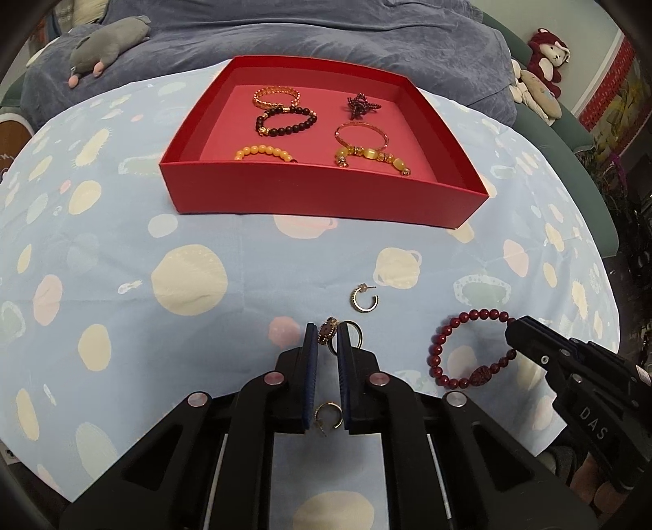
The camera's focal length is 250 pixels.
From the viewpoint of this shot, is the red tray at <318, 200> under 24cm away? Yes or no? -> Yes
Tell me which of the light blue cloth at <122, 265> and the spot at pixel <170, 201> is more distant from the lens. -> spot at pixel <170, 201>
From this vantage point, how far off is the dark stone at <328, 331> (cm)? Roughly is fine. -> 14
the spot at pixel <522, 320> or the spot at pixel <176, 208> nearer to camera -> spot at pixel <522, 320>
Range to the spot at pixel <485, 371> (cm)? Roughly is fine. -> 14
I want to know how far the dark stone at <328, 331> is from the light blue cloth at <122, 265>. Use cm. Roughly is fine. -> 15
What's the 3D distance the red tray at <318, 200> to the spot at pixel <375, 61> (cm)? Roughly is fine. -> 82
